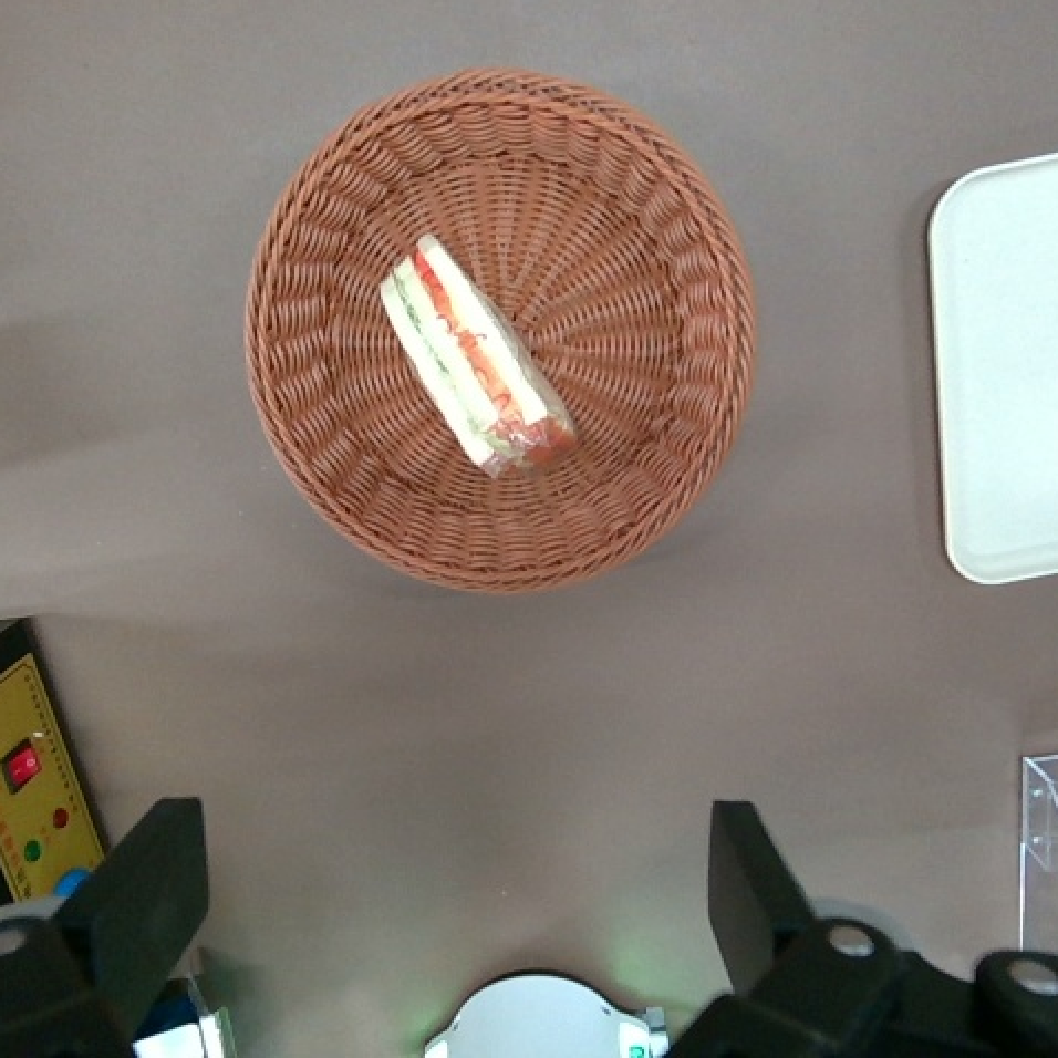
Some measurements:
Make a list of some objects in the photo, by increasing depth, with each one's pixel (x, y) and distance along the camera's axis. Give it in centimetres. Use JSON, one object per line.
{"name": "wrapped sandwich", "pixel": [468, 359], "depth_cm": 45.3}
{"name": "brown wicker basket", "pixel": [625, 275], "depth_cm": 51.8}

